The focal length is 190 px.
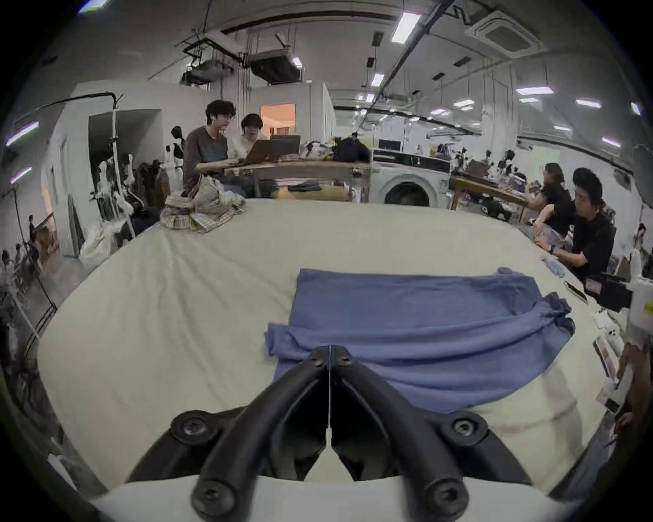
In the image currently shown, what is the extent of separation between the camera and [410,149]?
624.6 cm

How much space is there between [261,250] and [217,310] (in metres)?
0.21

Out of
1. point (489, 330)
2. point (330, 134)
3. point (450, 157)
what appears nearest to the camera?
point (489, 330)

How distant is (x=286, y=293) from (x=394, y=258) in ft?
0.89

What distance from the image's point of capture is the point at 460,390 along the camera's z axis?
0.17 meters

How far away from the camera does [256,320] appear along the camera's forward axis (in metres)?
0.28

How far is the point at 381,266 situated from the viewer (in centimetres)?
41.9

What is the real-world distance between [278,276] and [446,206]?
1.39 m

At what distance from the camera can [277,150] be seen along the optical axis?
1.33 m

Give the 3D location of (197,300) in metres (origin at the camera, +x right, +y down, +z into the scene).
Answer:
(-0.239, 0.071, 0.303)

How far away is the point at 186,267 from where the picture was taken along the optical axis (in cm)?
38.5

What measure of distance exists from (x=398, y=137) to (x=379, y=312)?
812.9 cm

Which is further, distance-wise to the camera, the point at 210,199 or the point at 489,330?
the point at 210,199

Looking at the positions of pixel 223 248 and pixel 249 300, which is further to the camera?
pixel 223 248

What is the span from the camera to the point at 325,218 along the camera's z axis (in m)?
0.69

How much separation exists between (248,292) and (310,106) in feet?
20.42

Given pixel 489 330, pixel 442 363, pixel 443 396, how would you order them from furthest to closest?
pixel 489 330, pixel 442 363, pixel 443 396

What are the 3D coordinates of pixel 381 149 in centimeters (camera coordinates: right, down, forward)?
(36.0, -73.9, 110.0)

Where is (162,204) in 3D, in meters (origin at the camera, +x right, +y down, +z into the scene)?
(-3.569, -1.244, 3.087)

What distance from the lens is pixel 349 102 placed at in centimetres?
561.8

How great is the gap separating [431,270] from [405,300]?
143 mm

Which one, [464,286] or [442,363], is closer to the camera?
[442,363]

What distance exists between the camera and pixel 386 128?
19.897ft
